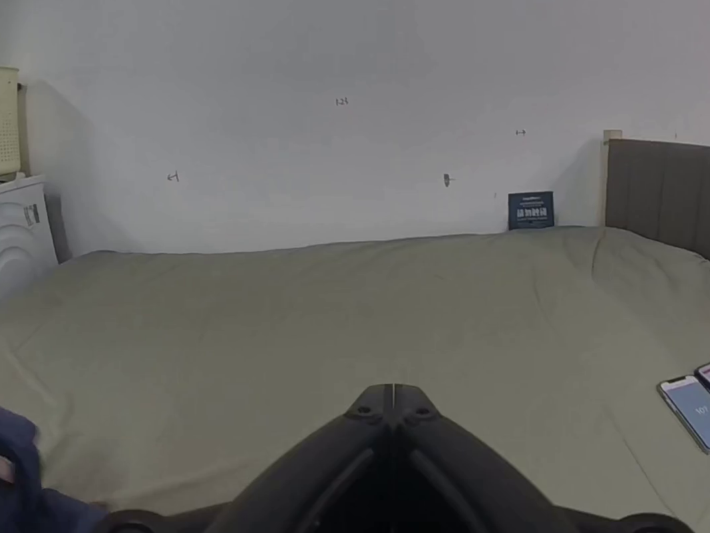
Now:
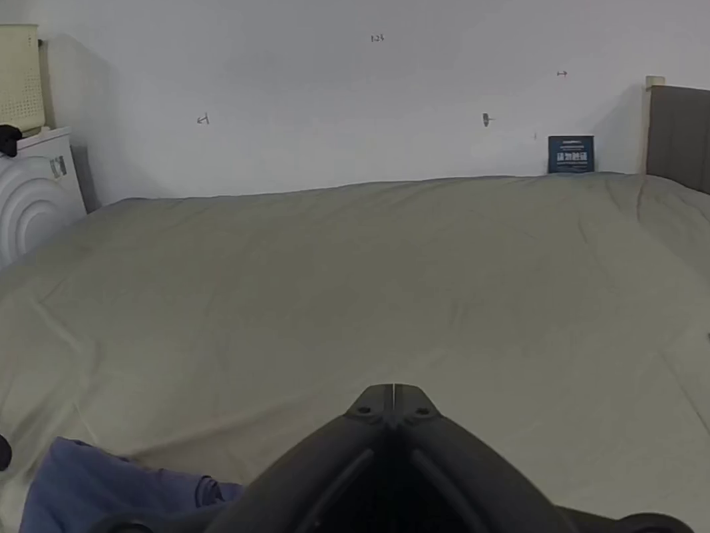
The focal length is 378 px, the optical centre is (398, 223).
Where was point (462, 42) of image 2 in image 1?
[424, 105]
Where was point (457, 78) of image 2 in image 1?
[418, 140]
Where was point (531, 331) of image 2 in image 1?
[478, 391]
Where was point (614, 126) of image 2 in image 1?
[573, 181]
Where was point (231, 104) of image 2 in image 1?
[201, 163]
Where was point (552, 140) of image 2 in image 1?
[512, 197]
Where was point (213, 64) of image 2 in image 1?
[185, 122]
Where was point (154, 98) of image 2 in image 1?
[127, 153]
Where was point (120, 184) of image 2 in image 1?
[91, 236]
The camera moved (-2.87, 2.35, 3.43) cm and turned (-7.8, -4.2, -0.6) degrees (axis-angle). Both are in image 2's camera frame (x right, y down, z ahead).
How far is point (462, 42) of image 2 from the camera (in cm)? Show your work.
Same point in image 1: (424, 105)
Lens distortion: too large to triangulate
Depth ≈ 109.4 cm
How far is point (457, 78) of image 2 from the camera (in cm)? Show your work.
Same point in image 1: (418, 140)
Lens distortion: too large to triangulate
Depth ≈ 113.4 cm
